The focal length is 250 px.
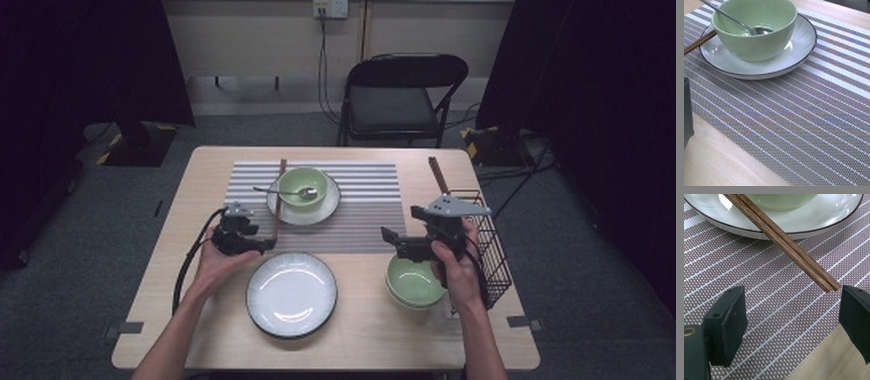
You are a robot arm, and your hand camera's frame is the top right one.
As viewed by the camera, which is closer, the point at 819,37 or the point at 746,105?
the point at 746,105

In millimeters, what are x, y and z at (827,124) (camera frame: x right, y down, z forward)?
(60, 37, 307)

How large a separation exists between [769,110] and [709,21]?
253 mm

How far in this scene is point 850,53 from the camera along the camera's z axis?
0.394 meters

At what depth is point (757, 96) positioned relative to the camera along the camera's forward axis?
1.112ft

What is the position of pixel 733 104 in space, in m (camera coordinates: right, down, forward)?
(-0.058, 0.015, 0.331)

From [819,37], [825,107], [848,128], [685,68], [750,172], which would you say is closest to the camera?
[750,172]

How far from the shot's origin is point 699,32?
1.475ft

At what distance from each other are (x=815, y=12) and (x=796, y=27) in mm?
92

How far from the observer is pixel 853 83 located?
13.81 inches

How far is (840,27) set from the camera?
0.444m

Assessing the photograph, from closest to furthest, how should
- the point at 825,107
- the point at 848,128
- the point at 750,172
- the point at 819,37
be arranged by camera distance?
the point at 750,172 → the point at 848,128 → the point at 825,107 → the point at 819,37

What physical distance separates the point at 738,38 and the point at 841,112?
0.159m

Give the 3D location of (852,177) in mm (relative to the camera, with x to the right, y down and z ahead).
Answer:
(75, 85, 263)

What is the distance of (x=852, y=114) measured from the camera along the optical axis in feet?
1.033

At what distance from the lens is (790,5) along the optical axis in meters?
0.363

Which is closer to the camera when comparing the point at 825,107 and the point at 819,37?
the point at 825,107

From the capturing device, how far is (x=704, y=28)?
1.507ft

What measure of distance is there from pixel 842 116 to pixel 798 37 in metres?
0.157

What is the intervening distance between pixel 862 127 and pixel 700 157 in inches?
7.44

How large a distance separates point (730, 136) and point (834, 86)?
0.155 m

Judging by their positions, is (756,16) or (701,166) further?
(756,16)

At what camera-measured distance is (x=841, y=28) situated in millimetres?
442
